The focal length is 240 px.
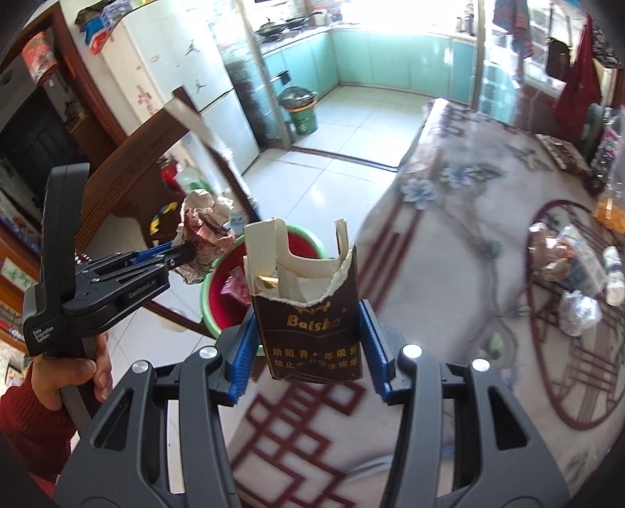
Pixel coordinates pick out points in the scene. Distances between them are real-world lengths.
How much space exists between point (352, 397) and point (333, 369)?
0.491 ft

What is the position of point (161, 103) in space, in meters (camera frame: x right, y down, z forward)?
(-0.844, -0.800, 0.986)

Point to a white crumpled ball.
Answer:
[578, 312]

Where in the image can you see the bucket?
(209,285)

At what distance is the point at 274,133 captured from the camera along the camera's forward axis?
67.31 inches

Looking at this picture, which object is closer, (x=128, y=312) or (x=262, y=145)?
(x=128, y=312)

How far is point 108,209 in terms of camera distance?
1.090 ft

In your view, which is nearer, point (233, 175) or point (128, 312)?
point (128, 312)

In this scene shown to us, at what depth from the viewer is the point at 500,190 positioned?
312 mm

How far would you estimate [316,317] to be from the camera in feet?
0.338

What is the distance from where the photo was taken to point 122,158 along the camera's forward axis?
1.087ft

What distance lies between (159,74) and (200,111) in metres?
0.389

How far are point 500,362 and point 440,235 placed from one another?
189 millimetres

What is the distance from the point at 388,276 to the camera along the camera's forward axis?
0.282 meters

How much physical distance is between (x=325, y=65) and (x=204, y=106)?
1.548 metres

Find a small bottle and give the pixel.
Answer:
[613, 273]

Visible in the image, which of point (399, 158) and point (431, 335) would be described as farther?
point (399, 158)

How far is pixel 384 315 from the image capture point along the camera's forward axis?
258 millimetres

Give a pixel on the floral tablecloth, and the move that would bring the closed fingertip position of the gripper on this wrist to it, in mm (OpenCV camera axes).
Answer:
(468, 219), offset (231, -75, 170)

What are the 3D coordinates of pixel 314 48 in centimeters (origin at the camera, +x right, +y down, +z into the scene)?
(3.1, -191.0, 175.6)

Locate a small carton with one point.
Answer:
(582, 258)

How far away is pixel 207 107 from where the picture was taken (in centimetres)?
122.0
